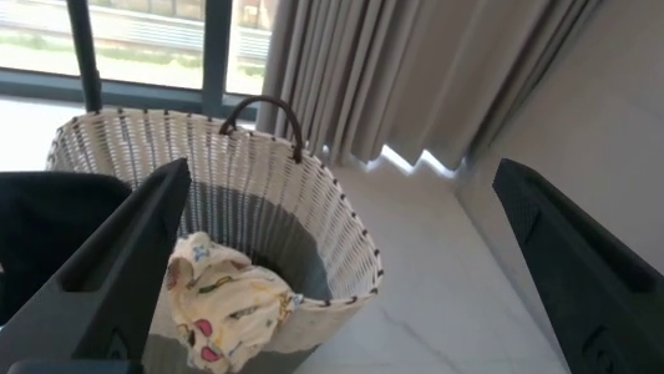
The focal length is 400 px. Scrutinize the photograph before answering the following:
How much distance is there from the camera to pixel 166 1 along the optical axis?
1.140m

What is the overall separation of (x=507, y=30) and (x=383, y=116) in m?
0.429

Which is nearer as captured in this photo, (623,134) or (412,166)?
(623,134)

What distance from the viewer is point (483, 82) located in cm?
127.6

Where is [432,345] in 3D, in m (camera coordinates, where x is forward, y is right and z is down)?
(0.993, 0.244, 0.385)

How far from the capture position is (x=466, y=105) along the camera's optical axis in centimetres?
132.8

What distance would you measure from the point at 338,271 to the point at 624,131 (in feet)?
2.679

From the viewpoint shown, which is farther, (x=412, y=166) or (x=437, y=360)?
(x=412, y=166)

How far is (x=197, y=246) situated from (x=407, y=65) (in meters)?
0.938

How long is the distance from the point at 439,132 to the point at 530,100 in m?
0.288

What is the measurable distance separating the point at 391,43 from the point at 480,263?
0.699m

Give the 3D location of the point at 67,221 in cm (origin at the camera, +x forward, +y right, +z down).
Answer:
(45.9, -31.4, 4.1)

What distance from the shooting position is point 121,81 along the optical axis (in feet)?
4.119

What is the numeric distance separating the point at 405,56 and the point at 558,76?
1.490 ft

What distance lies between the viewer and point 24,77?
46.17 inches

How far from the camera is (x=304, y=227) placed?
2.501ft

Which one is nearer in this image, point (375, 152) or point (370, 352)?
point (370, 352)

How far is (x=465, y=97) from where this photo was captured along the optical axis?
4.290 ft

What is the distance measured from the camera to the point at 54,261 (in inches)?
18.60

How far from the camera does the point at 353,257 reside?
62.3cm

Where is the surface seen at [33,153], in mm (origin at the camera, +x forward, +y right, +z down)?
(1016, -796, -88)
